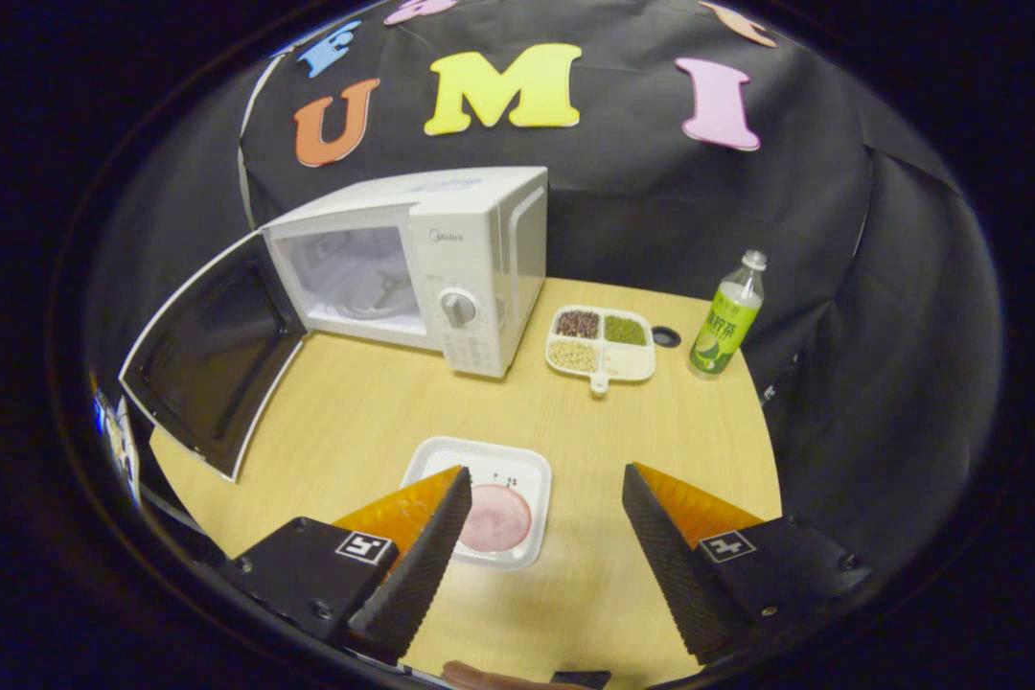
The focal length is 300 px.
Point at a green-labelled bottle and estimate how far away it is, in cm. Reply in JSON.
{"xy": [740, 290], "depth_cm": 30.8}
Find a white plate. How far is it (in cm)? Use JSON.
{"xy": [515, 468], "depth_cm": 31.0}
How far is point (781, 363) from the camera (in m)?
0.745
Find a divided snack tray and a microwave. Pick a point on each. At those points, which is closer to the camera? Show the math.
Divided snack tray: pixel (625, 362), depth ≈ 42.7 cm
Microwave: pixel (438, 250), depth ≈ 26.6 cm
Compare the depths: 26.6 < 42.7
Closer to the camera: microwave
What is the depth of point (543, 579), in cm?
21.4
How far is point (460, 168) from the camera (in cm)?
52.9
